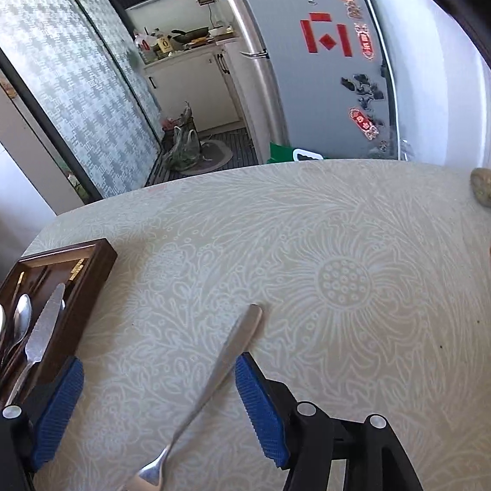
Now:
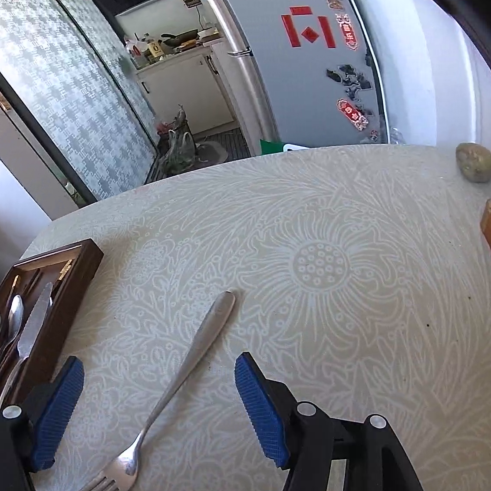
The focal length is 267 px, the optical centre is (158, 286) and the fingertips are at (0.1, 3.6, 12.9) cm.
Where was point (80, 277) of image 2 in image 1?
[95, 278]
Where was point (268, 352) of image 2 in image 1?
[294, 368]
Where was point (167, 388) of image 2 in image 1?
[194, 402]
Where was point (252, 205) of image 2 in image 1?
[275, 214]
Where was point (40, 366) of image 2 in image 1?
[52, 372]
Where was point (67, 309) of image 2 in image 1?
[81, 312]
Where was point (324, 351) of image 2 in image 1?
[348, 369]
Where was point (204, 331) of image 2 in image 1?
[230, 344]
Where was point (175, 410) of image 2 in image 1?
[201, 425]
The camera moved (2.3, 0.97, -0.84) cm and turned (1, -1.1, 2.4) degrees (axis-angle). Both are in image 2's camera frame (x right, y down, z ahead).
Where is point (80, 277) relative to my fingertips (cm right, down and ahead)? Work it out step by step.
Match in image 1: (95, 278)
Lens distortion: small
With the camera's turn undone = (95, 278) rotated by (-1, 1.1, -2.4) degrees = (100, 285)
Parallax in x = 100 - 80 = 20 px
Pixels from centre = 100 - 158 = -58 px
Depth = (focal length * move right - pixels from centre * move ahead) / parallax = (267 * 2.3 - (-58) * (-0.84)) / 20 = (614.1 - 48.72) / 20 = 565.38 / 20 = 28.3 cm
Right of the camera ~ -8.4 cm
Down from the camera ~ -1.0 cm
From the fingertips = (right, down, depth) - fingertips = (-8.4, -1.0, 28.3) - (0.1, 3.6, 12.9) = (-8.5, -4.6, 15.4) cm
Between the fingers? no
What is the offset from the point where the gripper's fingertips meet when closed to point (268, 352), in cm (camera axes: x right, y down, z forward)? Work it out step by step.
Match in image 1: (294, 368)
Lens distortion: too large to triangulate
Depth ~ 15.3 cm
Right of the camera ~ 6.8 cm
Down from the camera ~ 4.1 cm
From the fingertips = (right, down, depth) - fingertips = (6.8, 4.1, 15.3) - (0.1, 3.6, 12.9) = (6.7, 0.5, 2.4) cm
Between the fingers? no
